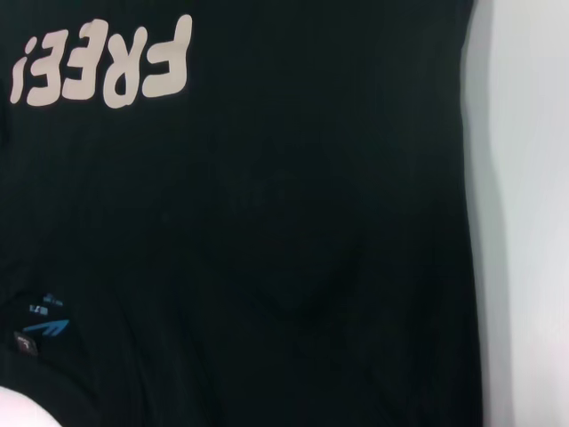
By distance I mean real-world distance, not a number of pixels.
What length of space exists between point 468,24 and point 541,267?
0.101 meters

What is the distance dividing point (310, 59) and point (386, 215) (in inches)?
3.49

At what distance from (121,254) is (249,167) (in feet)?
0.310

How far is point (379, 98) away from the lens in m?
0.234

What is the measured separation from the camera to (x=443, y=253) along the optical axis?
0.679 ft

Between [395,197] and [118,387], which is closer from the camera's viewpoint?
[395,197]

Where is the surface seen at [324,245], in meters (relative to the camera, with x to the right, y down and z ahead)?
(0.015, 0.013, 0.236)

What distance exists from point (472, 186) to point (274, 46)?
126 millimetres

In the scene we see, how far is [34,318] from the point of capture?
0.331 meters

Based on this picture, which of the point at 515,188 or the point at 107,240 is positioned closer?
the point at 515,188

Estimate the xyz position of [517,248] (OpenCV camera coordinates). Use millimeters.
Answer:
(82, 12, 194)

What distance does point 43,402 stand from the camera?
313 mm

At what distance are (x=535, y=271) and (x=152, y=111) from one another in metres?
0.221

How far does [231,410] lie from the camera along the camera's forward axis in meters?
0.245

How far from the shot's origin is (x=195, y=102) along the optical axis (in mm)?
295

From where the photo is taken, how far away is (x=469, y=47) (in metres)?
0.218

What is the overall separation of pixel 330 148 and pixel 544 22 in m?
0.096

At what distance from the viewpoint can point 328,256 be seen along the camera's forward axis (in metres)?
0.233

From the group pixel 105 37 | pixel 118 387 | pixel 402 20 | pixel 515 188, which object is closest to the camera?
pixel 515 188

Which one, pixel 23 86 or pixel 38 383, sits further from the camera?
pixel 23 86

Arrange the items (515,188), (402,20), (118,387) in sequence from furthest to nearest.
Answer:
1. (118,387)
2. (402,20)
3. (515,188)

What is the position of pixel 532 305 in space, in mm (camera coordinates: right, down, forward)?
(84, 32, 188)

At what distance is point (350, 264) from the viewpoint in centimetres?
22.7
